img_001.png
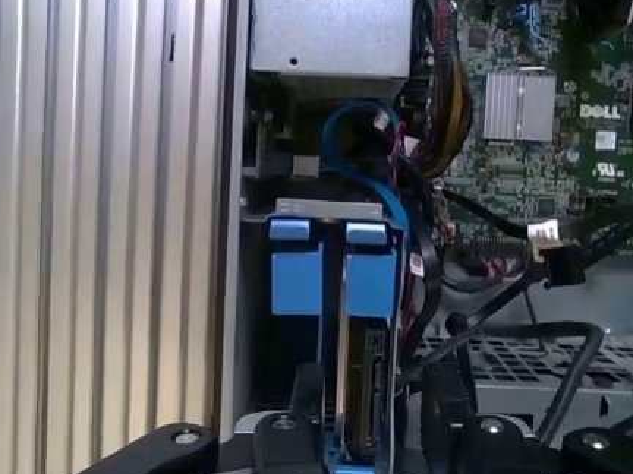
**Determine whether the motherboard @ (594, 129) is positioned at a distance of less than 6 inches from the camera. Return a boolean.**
False

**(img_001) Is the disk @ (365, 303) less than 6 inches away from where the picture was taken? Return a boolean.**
False

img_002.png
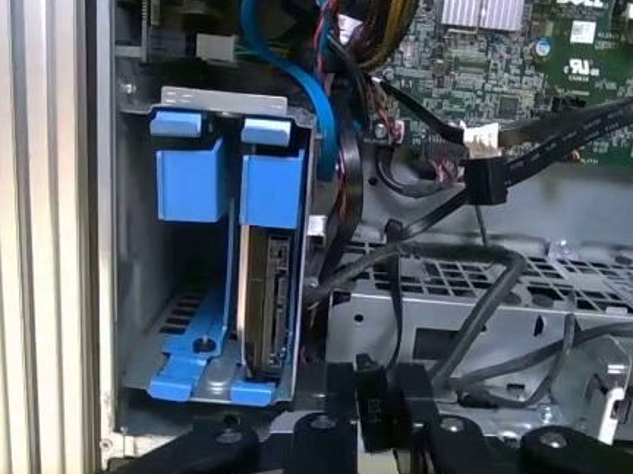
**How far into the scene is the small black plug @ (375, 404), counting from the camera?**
5.9 inches

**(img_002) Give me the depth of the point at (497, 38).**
12.5 inches

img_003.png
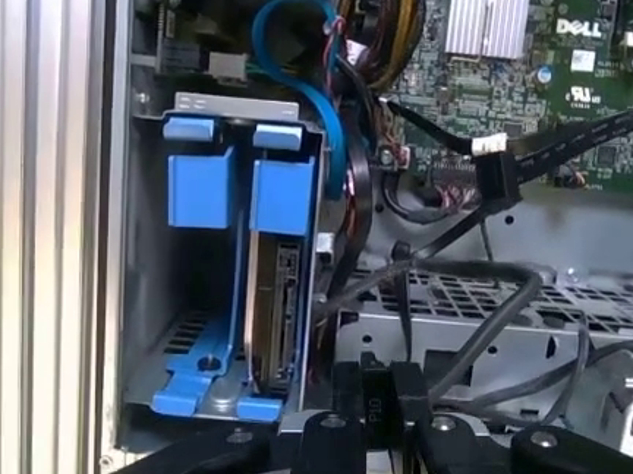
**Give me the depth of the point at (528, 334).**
10.9 inches

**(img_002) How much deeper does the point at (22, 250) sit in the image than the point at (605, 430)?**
6.2 inches

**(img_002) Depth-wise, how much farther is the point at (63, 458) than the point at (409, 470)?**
12.1 inches

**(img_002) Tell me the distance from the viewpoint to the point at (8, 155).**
14.5 inches

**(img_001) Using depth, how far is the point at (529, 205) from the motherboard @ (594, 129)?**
2.5 inches

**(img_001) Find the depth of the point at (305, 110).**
12.2 inches

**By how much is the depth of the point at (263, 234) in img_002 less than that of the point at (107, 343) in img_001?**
7.5 inches

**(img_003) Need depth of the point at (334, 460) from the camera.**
3.9 inches

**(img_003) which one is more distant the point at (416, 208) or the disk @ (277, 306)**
The point at (416, 208)

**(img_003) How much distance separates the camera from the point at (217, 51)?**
10.2 inches

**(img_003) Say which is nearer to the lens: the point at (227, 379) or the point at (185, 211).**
The point at (185, 211)

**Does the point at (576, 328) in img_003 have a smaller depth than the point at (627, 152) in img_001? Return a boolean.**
True

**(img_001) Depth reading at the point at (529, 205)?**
14.6 inches

